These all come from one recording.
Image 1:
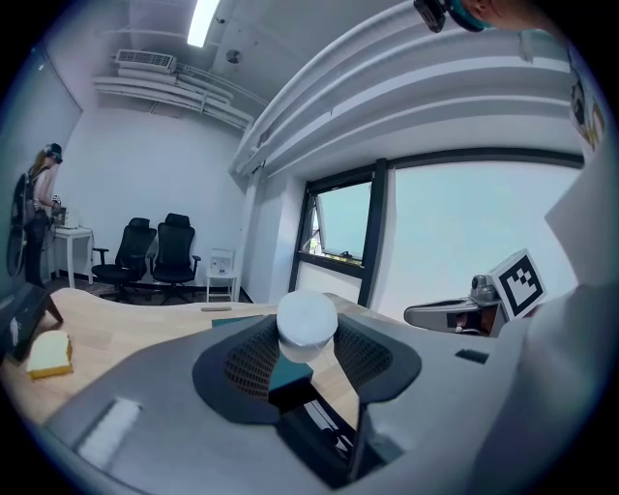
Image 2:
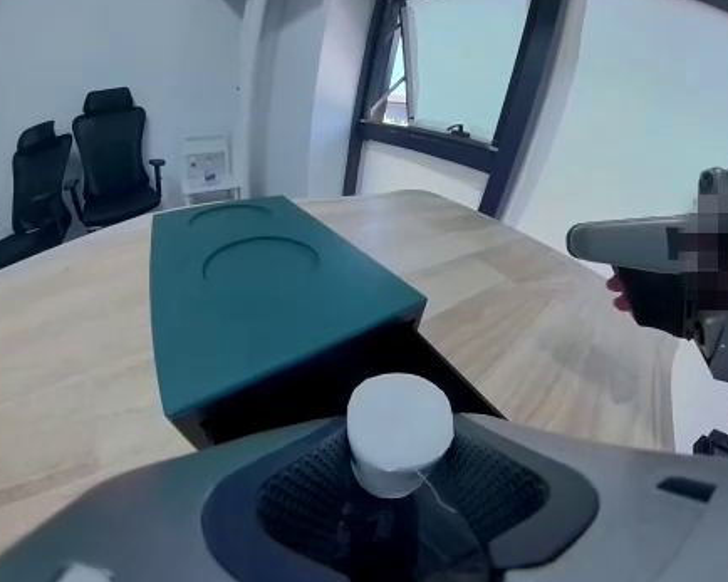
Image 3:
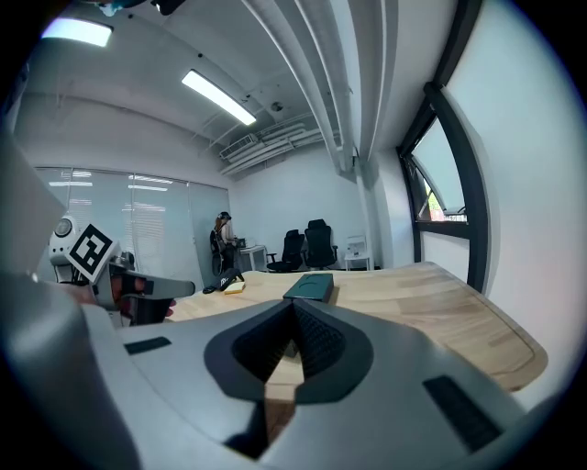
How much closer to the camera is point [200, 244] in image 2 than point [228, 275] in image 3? 0.66 meters.
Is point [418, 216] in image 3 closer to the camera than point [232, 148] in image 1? Yes.
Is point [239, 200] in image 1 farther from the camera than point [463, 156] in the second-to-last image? Yes.
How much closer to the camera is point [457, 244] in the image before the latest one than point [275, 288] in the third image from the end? 1.18 meters.
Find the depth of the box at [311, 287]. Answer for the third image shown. 0.53 meters.
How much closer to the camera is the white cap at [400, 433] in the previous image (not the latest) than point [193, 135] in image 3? 2.35 meters.
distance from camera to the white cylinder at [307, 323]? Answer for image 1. 0.09 meters.
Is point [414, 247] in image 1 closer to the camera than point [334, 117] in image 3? Yes.
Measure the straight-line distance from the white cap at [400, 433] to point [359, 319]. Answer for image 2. 0.07 meters.
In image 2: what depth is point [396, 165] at 1.30 meters.
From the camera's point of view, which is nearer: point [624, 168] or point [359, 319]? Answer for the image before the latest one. Point [359, 319].
